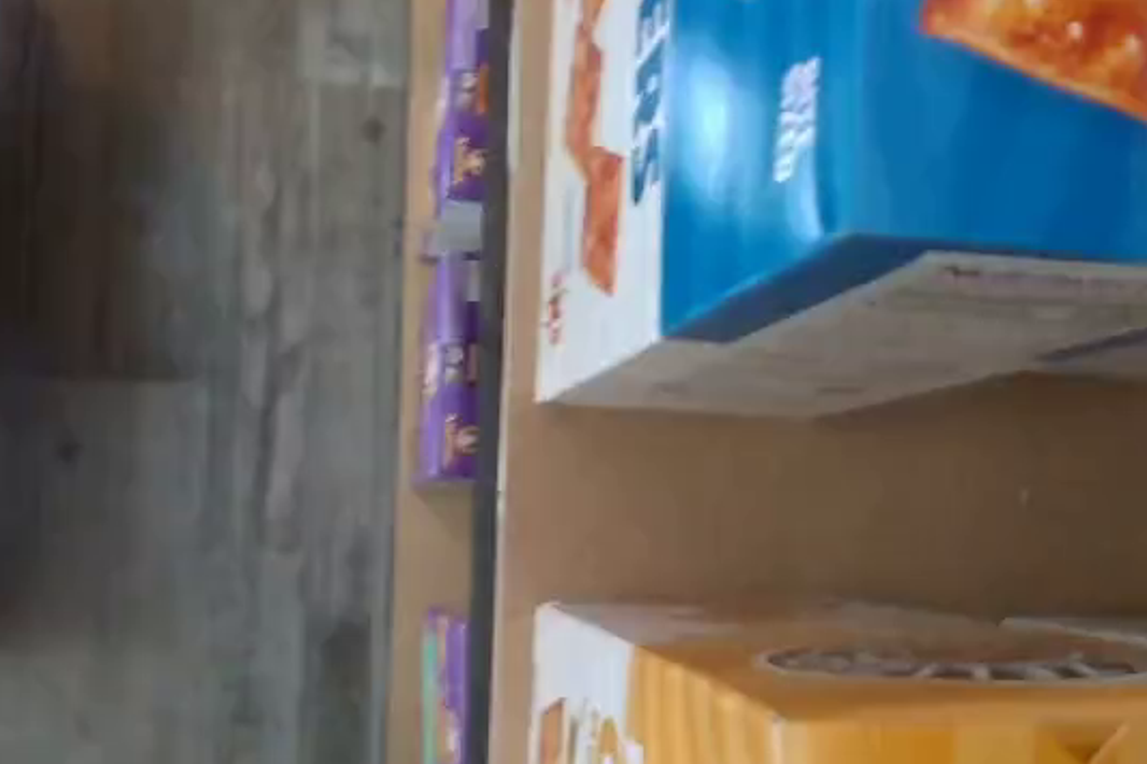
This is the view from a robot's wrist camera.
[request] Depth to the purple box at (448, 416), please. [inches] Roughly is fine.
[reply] Approx. 30 inches.
